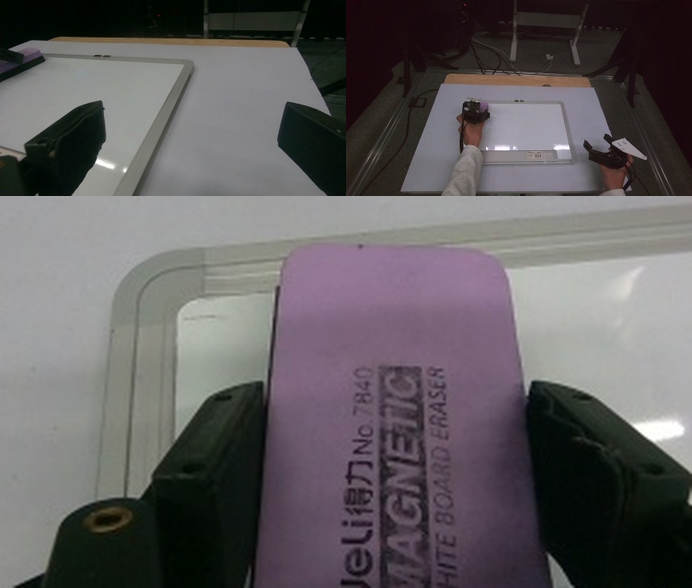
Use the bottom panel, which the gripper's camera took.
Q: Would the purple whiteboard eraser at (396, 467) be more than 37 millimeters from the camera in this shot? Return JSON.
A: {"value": true}
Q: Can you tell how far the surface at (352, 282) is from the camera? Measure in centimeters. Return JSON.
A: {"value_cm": 10.2}
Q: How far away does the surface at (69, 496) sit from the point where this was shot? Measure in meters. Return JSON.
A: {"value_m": 0.132}
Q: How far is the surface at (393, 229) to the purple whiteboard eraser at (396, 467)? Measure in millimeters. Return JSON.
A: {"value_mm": 109}
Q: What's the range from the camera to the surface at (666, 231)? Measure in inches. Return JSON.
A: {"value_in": 6.2}
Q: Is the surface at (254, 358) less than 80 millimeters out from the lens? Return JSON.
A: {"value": false}
